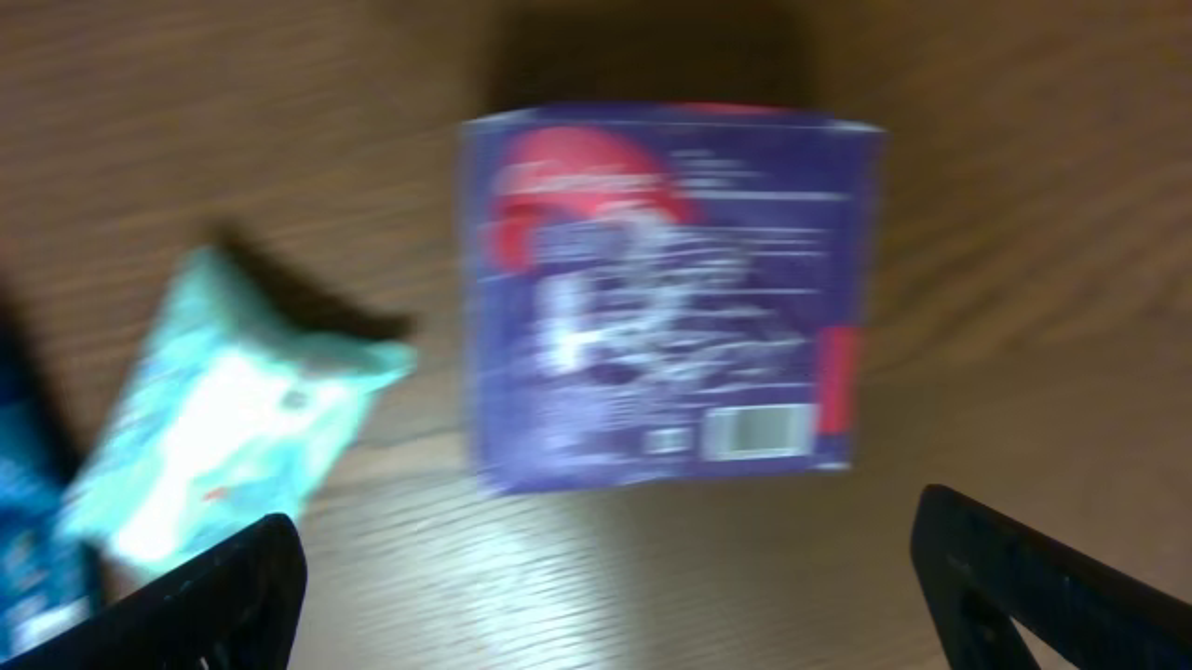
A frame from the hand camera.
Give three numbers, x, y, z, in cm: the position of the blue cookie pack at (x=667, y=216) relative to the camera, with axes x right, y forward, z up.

(2.3, 18.2, 3.5)

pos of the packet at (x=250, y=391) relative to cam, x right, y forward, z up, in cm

(-11.3, 20.0, -2.0)

